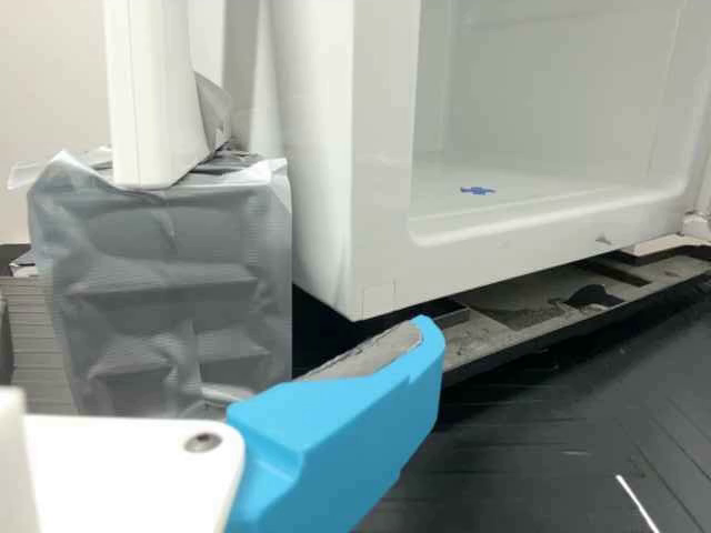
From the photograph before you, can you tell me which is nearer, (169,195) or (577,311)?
(169,195)

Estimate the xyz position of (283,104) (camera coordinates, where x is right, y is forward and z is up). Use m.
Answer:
(-0.036, 0.233, 0.078)

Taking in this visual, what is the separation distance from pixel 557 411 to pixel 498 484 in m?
0.057

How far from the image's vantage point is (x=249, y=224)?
186 mm

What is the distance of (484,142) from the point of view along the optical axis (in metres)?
0.502

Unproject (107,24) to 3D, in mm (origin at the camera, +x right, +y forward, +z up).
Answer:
(-84, 163, 81)

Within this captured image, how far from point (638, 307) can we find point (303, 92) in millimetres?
222

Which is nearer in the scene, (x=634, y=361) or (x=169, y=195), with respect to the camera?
(x=169, y=195)

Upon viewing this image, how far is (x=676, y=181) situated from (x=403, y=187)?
259 millimetres

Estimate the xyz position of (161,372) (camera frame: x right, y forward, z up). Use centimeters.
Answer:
(-8.2, 20.1, -4.4)

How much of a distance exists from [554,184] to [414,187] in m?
0.114

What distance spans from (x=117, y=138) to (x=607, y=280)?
0.967 feet

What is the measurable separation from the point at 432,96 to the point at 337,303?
15.24 inches

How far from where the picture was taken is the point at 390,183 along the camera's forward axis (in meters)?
0.209

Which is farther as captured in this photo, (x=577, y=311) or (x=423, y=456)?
(x=577, y=311)

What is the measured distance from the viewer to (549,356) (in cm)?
26.0

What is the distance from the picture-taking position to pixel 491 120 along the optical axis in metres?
0.492

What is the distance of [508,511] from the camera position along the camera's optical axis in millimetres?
170

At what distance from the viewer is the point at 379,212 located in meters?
0.210

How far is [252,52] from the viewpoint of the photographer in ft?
0.823

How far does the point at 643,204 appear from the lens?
0.335 meters
